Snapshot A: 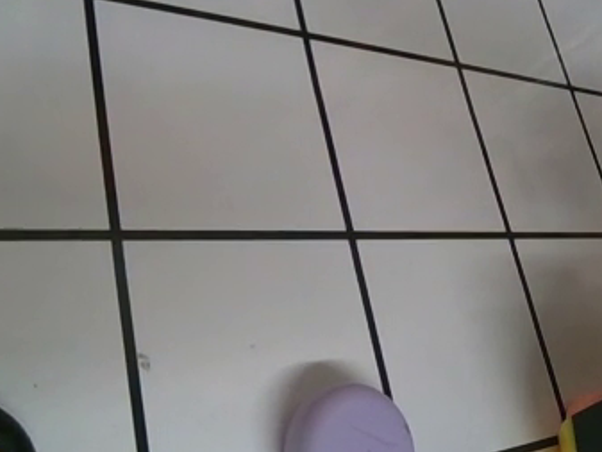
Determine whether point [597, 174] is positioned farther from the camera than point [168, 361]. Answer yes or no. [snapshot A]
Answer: yes
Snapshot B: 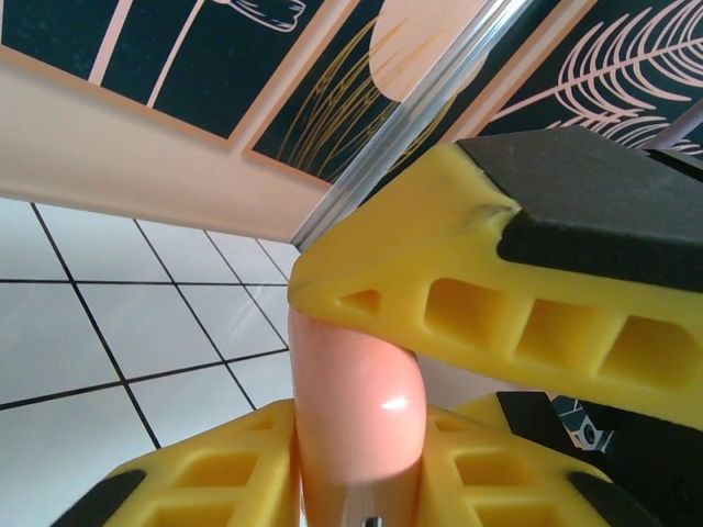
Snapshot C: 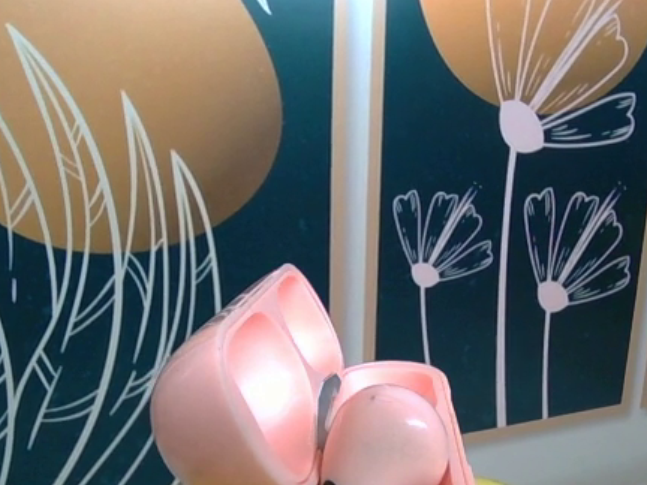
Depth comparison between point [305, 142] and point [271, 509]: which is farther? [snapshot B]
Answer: The farther one is point [305, 142].
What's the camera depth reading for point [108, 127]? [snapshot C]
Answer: 431 mm, roughly.
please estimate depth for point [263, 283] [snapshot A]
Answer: Looks like 268 mm.
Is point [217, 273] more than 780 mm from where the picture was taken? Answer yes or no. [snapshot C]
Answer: no
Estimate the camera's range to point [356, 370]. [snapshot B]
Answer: It's roughly 67 mm from the lens.
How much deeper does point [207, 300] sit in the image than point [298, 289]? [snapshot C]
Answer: Approximately 364 mm.
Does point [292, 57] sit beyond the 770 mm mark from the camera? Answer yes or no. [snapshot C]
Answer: no
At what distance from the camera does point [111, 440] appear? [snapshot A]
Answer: Depth: 218 mm.
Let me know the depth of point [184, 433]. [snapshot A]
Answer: Approximately 231 mm.
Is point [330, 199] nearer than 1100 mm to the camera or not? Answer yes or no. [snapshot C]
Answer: yes
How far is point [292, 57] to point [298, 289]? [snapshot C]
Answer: About 386 mm, straight-line.
